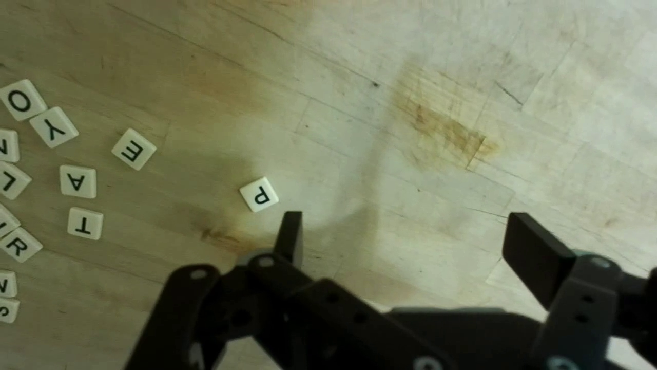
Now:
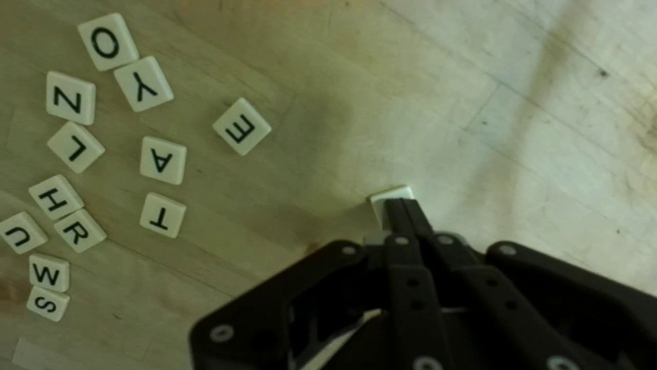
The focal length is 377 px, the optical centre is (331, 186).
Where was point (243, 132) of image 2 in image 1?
[135, 153]
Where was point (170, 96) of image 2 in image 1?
[75, 134]
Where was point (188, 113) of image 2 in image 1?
[92, 144]
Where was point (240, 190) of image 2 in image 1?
[143, 196]
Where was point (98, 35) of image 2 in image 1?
[13, 96]
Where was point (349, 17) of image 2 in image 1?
[196, 65]
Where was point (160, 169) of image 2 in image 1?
[77, 188]
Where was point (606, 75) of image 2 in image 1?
[378, 85]
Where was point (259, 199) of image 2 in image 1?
[158, 201]
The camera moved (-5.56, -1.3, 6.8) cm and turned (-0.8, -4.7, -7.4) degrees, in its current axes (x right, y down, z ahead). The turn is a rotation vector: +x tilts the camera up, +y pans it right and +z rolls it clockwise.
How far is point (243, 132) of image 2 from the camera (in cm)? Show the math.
Match in image 1: (135, 153)
Lens distortion: small
Without the rotation = (135, 153) rotated by (0.8, 4.7, 7.4) degrees = (178, 127)
Disparity in x = 178 − 243 = -65 px
Pixels from centre = 178 − 331 = -153 px
Depth = (focal length × move right − pixels from centre × move ahead) / disparity = (377 × (-5.56) − (-153) × 6.8) / (-65) = (-2096.12 − (-1040.4)) / (-65) = -1055.72 / (-65) = 16.2 cm
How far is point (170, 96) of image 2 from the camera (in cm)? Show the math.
Match in image 1: (75, 134)
Lens distortion: small
Without the rotation = (75, 134) rotated by (0.8, 4.7, 7.4) degrees = (126, 102)
Disparity in x = 126 − 170 = -44 px
Pixels from centre = 126 − 331 = -205 px
Depth = (focal length × move right − pixels from centre × move ahead) / disparity = (377 × (-5.56) − (-205) × 6.8) / (-44) = (-2096.12 − (-1394)) / (-44) = -702.12 / (-44) = 16.0 cm
